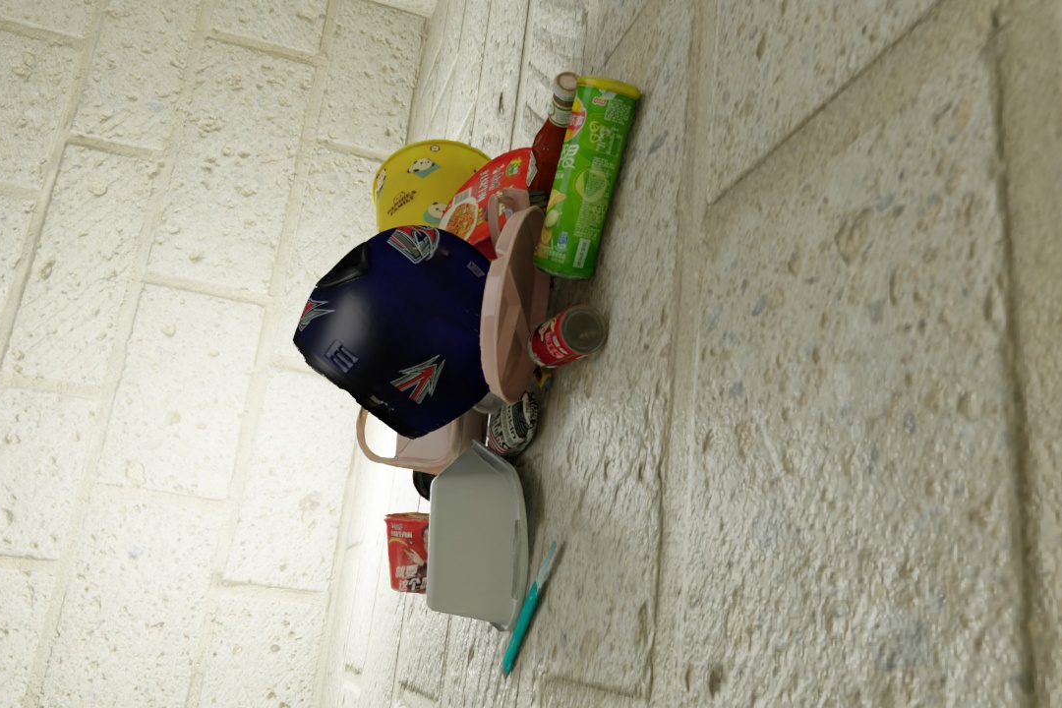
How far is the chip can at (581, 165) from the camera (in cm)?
100.6
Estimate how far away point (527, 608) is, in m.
0.996
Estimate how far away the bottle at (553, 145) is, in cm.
110.2
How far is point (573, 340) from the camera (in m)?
0.974
